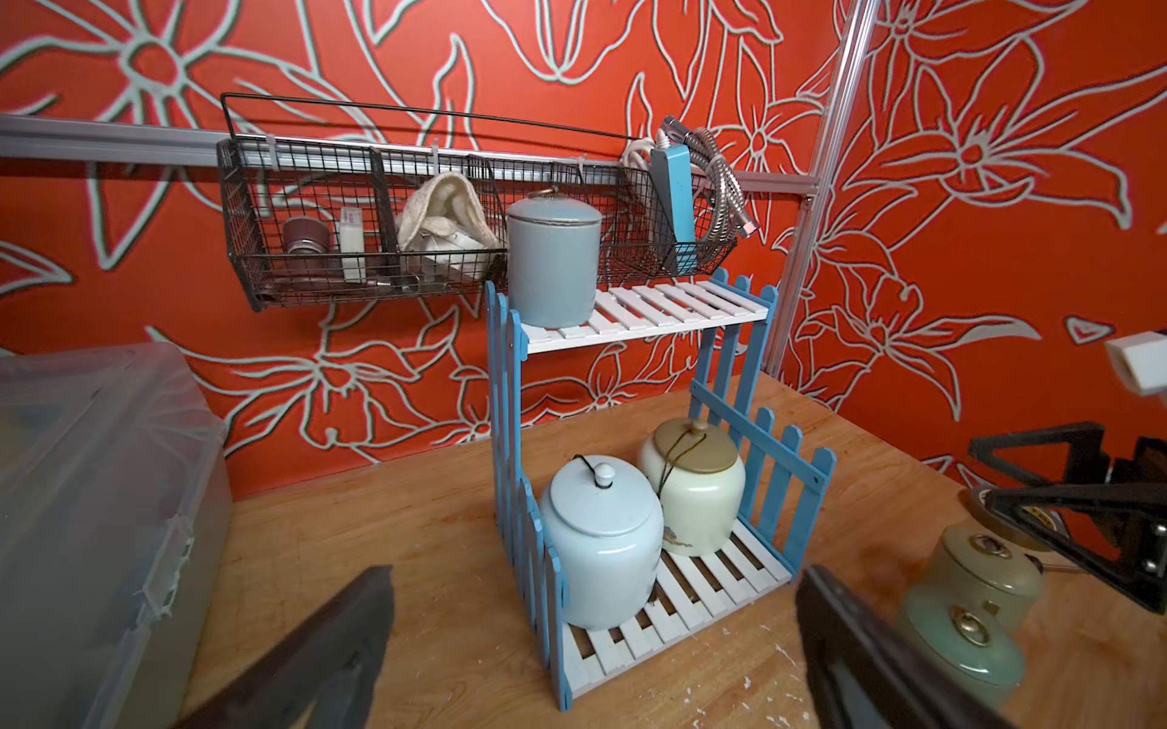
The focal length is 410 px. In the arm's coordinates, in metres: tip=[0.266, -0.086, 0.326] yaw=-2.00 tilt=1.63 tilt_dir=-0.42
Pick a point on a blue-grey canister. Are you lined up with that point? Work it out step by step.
Blue-grey canister: pixel (553, 226)
Where the gripper would land if it went straight down: below the image
Error right in the image ≈ -0.031 m
Error up in the image ≈ 0.249 m
Image right, in the arm's axes = (cos(yaw), sin(yaw)) = (cos(-2.00), sin(-2.00)) = (-0.416, -0.909)
Image up, in the arm's axes = (-sin(yaw), cos(yaw)) = (0.909, -0.416)
Move = error right × image right + error up × image up = -0.031 × (-0.416, -0.909) + 0.249 × (0.909, -0.416) = (0.239, -0.075) m
Goal = tip + move = (0.266, -0.086) + (0.239, -0.075) = (0.505, -0.161) m
Length of the move = √(0.239² + (-0.075)²) = 0.250 m
Lined up (within 0.02 m)? 0.250 ≥ 0.02, so no
